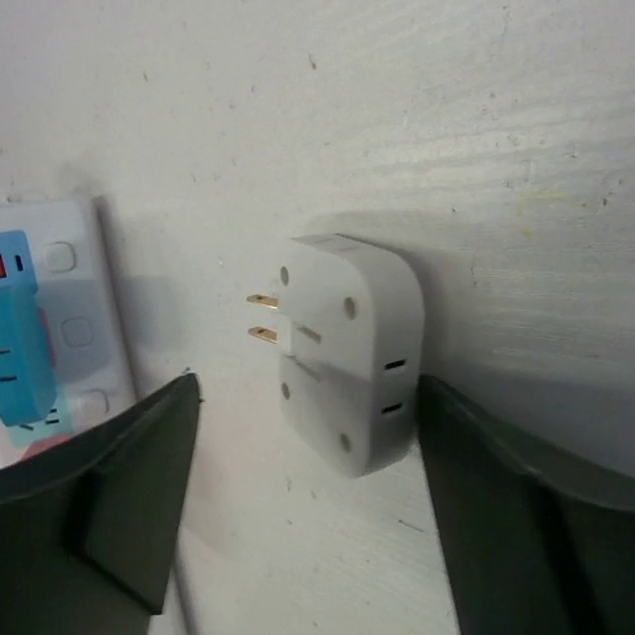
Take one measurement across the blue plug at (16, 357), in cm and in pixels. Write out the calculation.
Physical size ≈ 6.3 cm
Edge pixels: (0, 288), (32, 422)
Size in the image = √((32 − 0)² + (422 − 288)²) = 138 px
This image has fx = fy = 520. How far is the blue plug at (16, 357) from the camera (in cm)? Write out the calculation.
Distance = focal length × physical size ÷ size in the image = 520 × 6.3 ÷ 138 = 23.7 cm
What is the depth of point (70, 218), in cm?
27.5
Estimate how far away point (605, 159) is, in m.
0.105
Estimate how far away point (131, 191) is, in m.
0.262
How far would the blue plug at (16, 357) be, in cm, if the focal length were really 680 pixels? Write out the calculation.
Distance = focal length × physical size ÷ size in the image = 680 × 6.3 ÷ 138 = 31.0 cm
